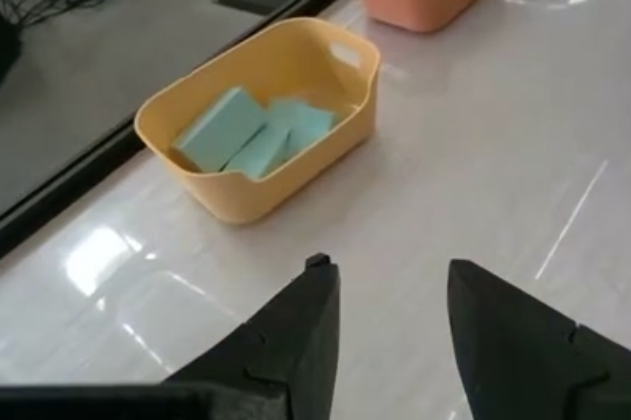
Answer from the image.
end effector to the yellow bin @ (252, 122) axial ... 26 cm
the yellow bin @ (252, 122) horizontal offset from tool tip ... left: 8 cm
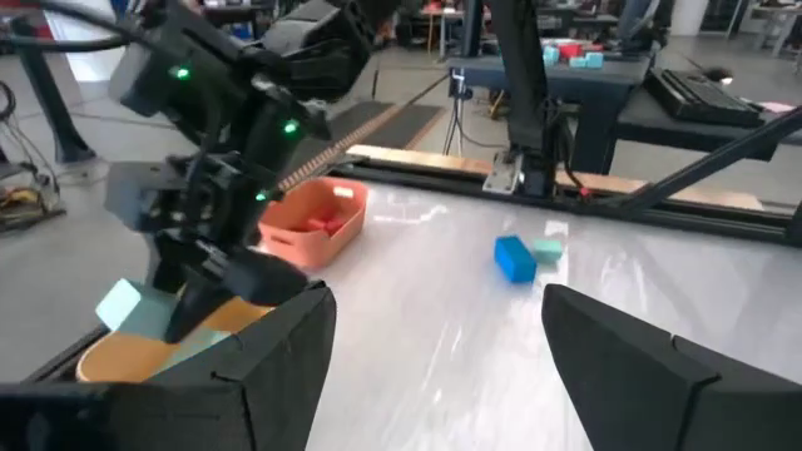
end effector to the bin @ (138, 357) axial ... 20 cm
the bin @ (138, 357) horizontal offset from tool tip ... left: 25 cm
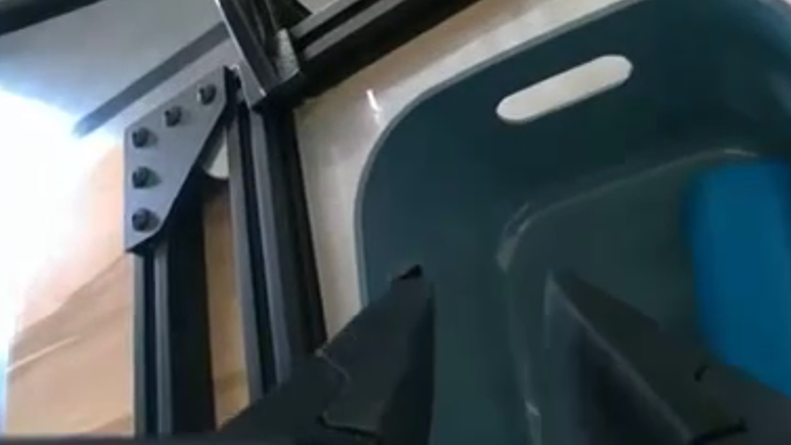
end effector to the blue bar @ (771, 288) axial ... 2 cm
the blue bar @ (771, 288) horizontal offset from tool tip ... right: 6 cm
